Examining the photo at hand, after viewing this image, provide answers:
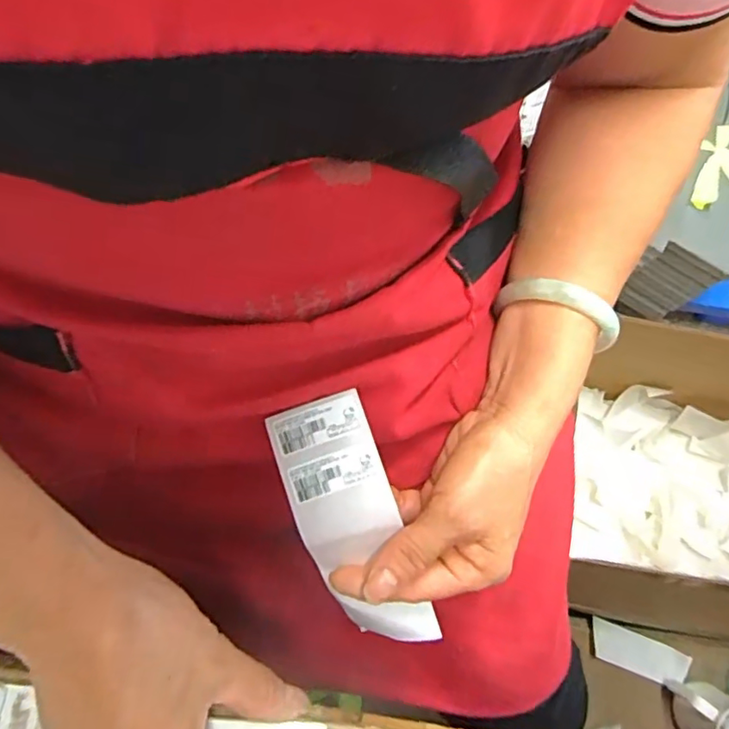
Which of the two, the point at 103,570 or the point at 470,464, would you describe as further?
the point at 470,464

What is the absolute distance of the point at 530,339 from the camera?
0.308 metres

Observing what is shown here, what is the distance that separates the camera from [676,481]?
96.5 cm

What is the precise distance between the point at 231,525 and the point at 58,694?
175 millimetres

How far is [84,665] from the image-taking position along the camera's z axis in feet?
0.696

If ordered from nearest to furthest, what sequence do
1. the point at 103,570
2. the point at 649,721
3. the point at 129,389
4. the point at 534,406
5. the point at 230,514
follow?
1. the point at 103,570
2. the point at 129,389
3. the point at 534,406
4. the point at 230,514
5. the point at 649,721

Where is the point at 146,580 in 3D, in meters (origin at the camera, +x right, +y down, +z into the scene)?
(-0.092, 0.091, 0.237)

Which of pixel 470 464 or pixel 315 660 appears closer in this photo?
pixel 470 464

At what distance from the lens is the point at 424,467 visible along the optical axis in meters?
0.339

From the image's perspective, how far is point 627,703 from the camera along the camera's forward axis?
2.618ft

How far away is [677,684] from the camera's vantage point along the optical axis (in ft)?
2.417

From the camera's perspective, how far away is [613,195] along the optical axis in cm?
30.3

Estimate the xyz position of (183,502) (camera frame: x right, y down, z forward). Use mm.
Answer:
(-118, 91, 368)

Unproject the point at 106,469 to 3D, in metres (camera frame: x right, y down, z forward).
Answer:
(-0.157, 0.064, 0.342)

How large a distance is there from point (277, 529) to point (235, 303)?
192mm

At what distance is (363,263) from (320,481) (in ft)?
0.374

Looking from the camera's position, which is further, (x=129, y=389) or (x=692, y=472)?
(x=692, y=472)

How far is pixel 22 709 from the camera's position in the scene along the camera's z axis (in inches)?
10.57

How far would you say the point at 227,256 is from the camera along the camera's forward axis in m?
0.225

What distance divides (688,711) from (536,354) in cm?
73.3

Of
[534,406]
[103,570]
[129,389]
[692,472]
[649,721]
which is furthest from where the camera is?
[692,472]

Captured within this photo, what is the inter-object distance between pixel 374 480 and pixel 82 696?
0.151 m

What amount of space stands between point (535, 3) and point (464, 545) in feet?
0.772
